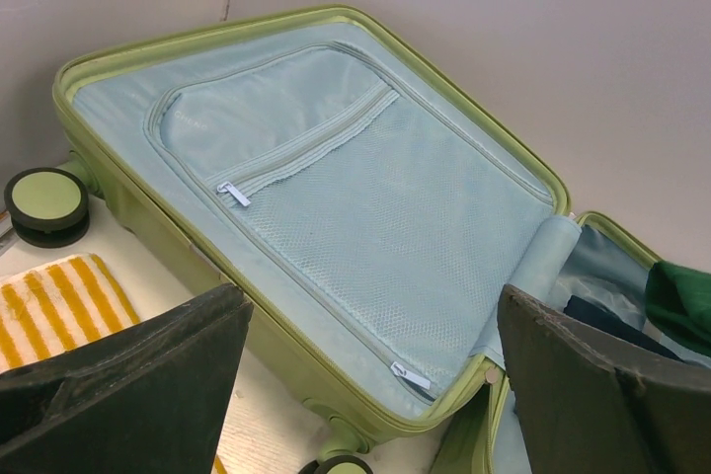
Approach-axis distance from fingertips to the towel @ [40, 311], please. 8.0 cm
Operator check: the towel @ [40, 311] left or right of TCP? left
